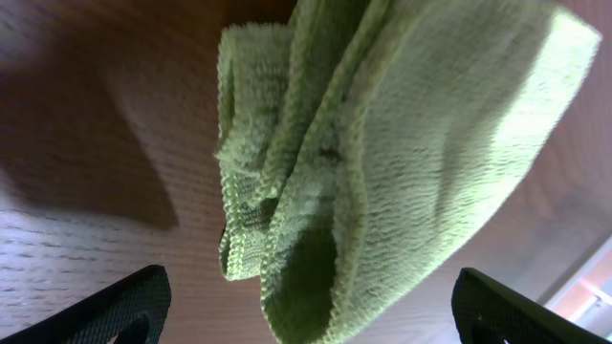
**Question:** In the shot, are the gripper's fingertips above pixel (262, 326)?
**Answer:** Yes.

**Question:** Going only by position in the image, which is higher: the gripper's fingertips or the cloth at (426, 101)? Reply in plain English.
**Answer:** In the image, the cloth at (426, 101) appears higher than the gripper's fingertips.

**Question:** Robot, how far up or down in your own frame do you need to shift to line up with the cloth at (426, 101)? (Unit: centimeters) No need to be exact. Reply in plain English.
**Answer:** Looking through the wrist camera, the vertical separation between the gripper's forward line and the cloth at (426, 101) is 5 cm up.

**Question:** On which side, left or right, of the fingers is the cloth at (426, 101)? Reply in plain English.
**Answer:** Relative to the end effector, the cloth at (426, 101) falls on the right.

